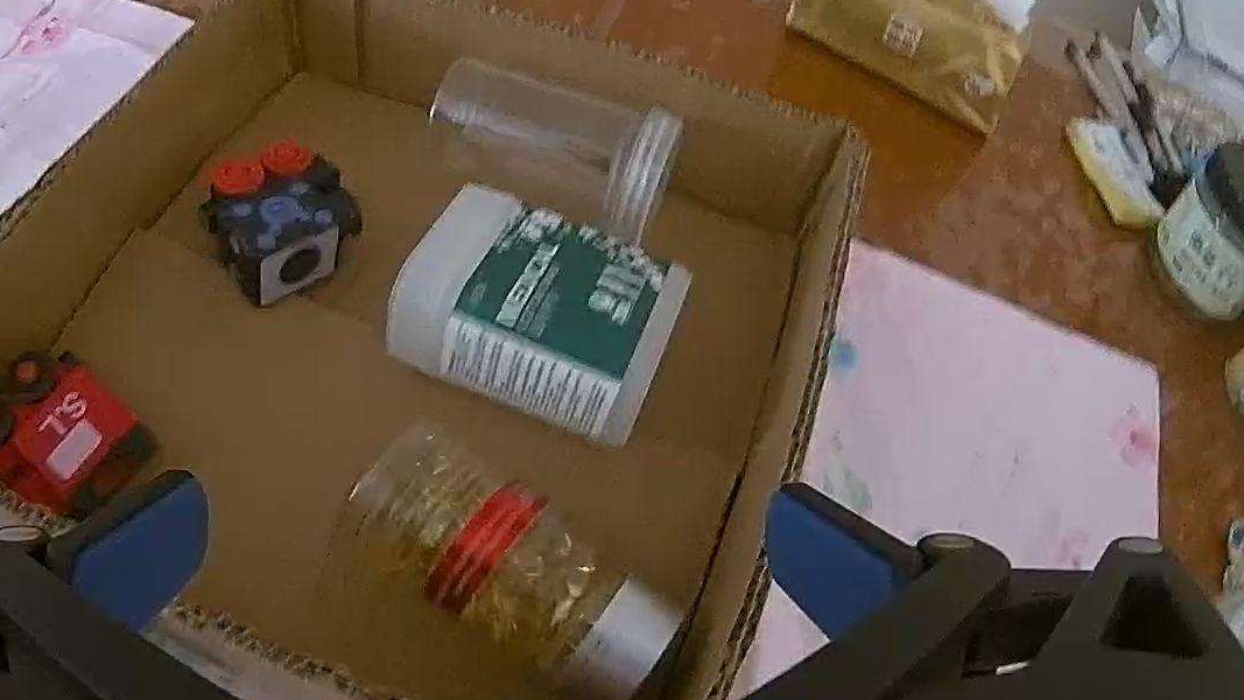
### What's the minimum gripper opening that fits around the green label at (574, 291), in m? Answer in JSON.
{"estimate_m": 0.053}

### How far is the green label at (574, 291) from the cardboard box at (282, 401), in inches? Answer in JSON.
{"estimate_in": 4.0}

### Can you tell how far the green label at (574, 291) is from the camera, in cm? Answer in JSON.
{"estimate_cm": 26.1}

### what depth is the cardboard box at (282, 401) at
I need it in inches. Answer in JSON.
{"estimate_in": 11.0}

